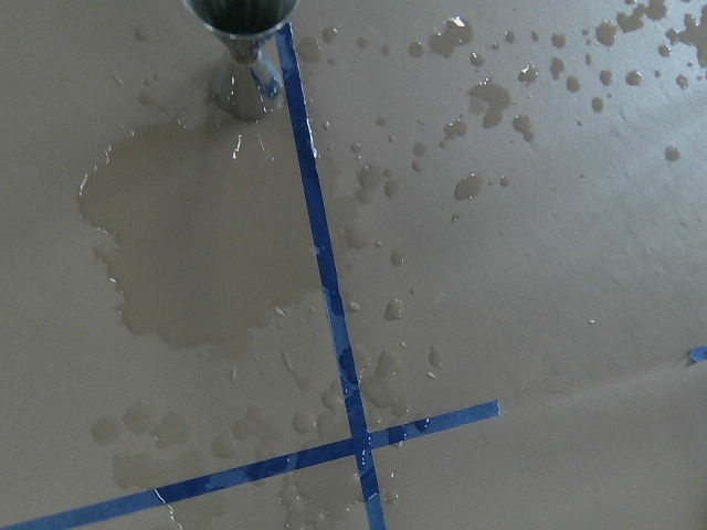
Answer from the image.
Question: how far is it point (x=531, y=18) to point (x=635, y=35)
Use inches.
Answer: Roughly 3.1 inches.

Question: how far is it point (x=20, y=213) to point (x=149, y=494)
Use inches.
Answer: Roughly 6.9 inches.

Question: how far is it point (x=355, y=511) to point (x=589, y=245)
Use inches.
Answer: Roughly 9.1 inches.

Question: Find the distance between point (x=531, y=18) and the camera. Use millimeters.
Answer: About 343 millimeters from the camera.

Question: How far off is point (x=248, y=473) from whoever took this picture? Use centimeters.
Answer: 30.5 centimeters or so.

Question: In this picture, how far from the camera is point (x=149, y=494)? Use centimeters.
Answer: Around 29.4 centimeters.

